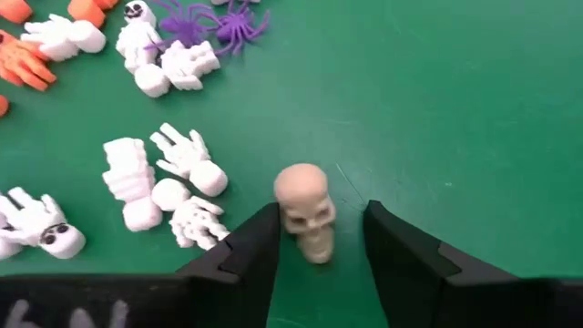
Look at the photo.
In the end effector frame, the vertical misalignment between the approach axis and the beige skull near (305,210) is 9mm up.
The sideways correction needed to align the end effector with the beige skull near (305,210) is 6mm to the left.
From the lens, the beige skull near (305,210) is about 96mm away.
